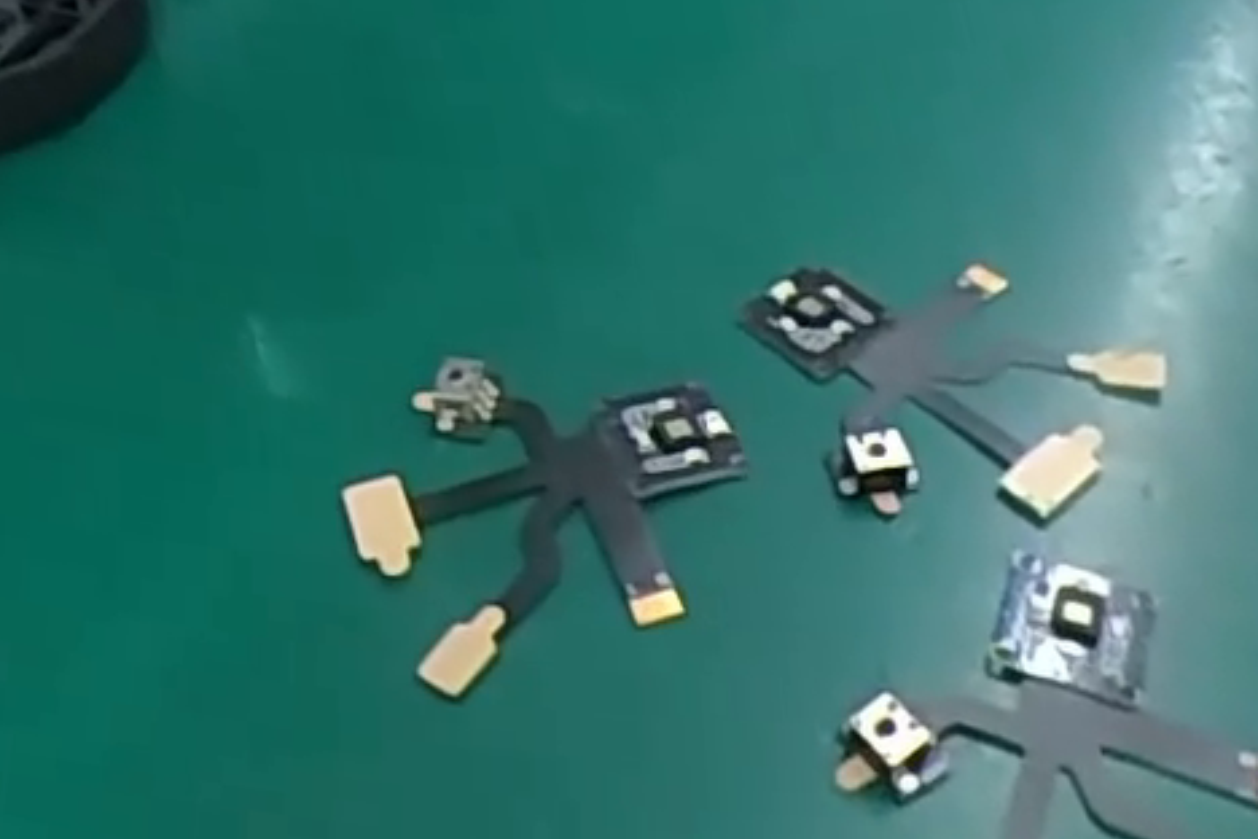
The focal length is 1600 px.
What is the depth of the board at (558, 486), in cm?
14.4
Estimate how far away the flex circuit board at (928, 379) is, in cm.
15.2
